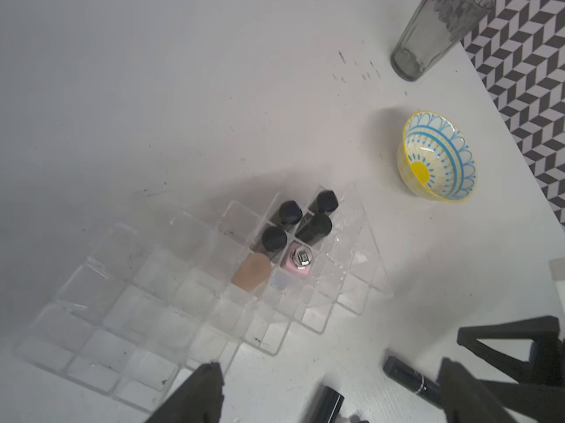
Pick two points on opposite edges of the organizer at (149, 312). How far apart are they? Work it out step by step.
True span ≈ 14.6 cm
Opposite edges: (160, 216), (229, 365)
Apparent span = √((229 − 160)² + (365 − 216)²) = 164 px
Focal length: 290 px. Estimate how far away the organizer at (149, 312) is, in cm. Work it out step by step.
Distance = focal length × true span ÷ apparent span = 290 × 14.6 ÷ 164 = 25.8 cm
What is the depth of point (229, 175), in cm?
32.4
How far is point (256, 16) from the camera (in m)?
0.42
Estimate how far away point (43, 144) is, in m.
0.27
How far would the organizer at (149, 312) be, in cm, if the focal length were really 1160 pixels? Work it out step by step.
Distance = focal length × true span ÷ apparent span = 1160 × 14.6 ÷ 164 = 103.3 cm
